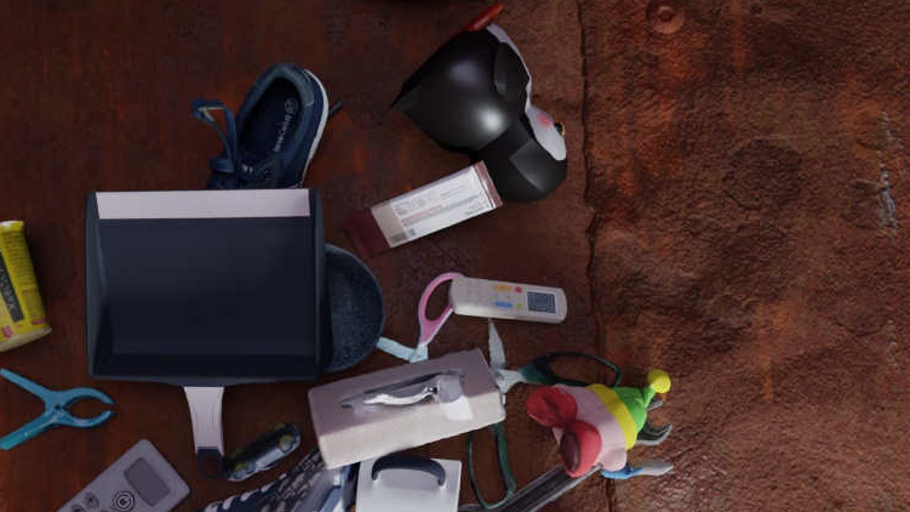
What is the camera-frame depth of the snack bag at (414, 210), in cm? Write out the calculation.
Opposite edges: (352, 240), (493, 183)
Real size across the view: about 15.5 cm
Apparent size = sqrt((493 - 352)^2 + (240 - 183)^2) = 152 px
Focal length: about 1110 px
Distance from the camera = focal length * real size / apparent size = 1110 * 15.5 / 152 = 113.2 cm
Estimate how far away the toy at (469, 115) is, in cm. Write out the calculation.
Opposite edges: (436, 49), (562, 183)
Real size across the view: about 18.6 cm
Apparent size = sqrt((562 - 436)^2 + (183 - 49)^2) = 184 px
Distance from the camera = focal length * real size / apparent size = 1110 * 18.6 / 184 = 112.2 cm
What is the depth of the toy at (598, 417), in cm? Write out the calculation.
Opposite edges: (531, 393), (667, 392)
Real size across the view: about 13.5 cm
Apparent size = sqrt((667 - 531)^2 + (393 - 392)^2) = 136 px
Distance from the camera = focal length * real size / apparent size = 1110 * 13.5 / 136 = 110.2 cm
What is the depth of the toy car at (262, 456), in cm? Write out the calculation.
Opposite edges: (224, 478), (299, 430)
Real size across the view: about 9.0 cm
Apparent size = sqrt((299 - 224)^2 + (478 - 430)^2) = 89 px
Distance from the camera = focal length * real size / apparent size = 1110 * 9.0 / 89 = 112.2 cm
